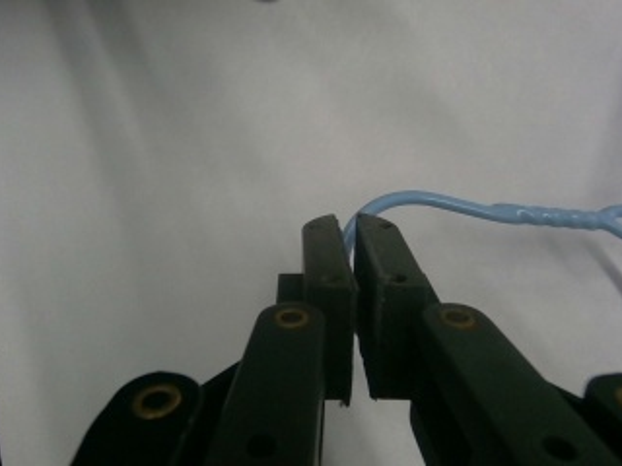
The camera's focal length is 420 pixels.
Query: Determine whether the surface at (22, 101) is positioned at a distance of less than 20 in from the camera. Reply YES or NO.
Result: YES
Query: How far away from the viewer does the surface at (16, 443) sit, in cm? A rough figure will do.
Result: The camera is 14 cm from the surface at (16, 443).
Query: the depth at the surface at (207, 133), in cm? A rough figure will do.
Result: Maybe 17 cm.
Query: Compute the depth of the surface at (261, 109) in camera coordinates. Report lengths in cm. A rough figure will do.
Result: Roughly 17 cm.
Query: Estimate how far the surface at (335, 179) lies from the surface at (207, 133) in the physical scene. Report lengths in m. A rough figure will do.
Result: roughly 0.06 m
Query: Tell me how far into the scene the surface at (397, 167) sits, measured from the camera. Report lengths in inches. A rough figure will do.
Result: Somewhere near 6 in.
